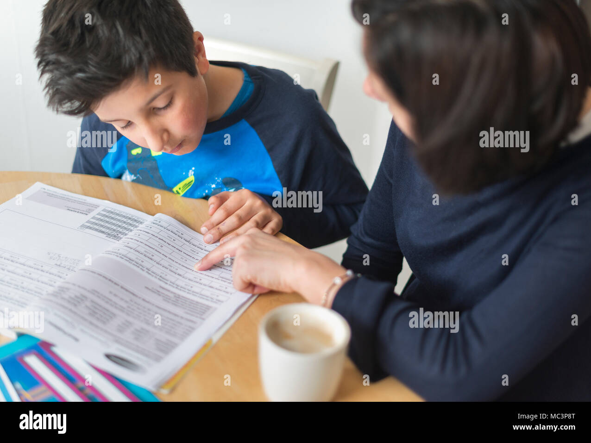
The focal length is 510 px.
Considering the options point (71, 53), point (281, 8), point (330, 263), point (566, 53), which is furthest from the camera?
point (281, 8)

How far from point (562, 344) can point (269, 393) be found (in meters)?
0.45

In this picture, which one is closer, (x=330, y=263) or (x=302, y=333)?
(x=302, y=333)

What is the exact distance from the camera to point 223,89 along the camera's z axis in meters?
1.08

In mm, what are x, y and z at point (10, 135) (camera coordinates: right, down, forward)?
(-1097, -332, 1963)

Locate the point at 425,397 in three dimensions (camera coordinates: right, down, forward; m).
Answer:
(0.15, 0.20, 0.57)

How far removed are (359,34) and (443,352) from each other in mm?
359

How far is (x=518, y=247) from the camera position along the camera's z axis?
0.65 m

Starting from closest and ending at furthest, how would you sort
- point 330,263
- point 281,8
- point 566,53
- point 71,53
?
point 566,53, point 330,263, point 71,53, point 281,8

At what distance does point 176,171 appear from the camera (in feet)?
3.72

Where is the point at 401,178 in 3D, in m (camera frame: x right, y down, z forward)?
(0.18, -0.07, 0.84)

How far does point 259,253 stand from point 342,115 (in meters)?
1.24

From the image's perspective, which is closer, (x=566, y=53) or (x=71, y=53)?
(x=566, y=53)

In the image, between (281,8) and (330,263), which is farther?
(281,8)

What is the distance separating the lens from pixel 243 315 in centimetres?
67

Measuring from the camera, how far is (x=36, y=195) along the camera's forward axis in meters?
0.95

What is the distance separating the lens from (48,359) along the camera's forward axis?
0.59 metres

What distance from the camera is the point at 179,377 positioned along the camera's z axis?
0.57 metres

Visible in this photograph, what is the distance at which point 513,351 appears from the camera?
548 mm

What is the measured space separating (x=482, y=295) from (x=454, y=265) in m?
0.06

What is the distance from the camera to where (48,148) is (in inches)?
79.3

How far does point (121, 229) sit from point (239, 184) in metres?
0.33

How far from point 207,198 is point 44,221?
355 millimetres
